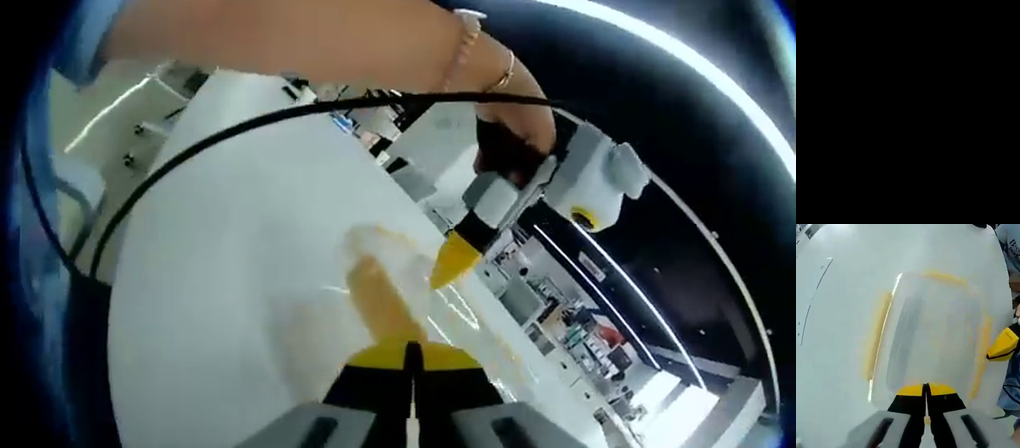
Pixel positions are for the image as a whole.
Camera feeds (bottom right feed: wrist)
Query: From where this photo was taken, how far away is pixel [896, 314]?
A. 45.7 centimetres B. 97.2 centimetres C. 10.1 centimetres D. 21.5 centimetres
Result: D.
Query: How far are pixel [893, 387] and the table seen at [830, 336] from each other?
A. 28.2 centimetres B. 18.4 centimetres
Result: B.
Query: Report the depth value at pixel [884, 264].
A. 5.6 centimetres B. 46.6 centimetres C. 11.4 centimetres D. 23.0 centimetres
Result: D.
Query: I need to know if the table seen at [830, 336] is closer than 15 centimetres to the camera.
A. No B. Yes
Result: A.
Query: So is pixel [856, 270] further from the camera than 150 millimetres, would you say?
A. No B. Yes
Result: B.
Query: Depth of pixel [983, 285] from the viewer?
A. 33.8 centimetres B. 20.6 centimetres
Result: B.
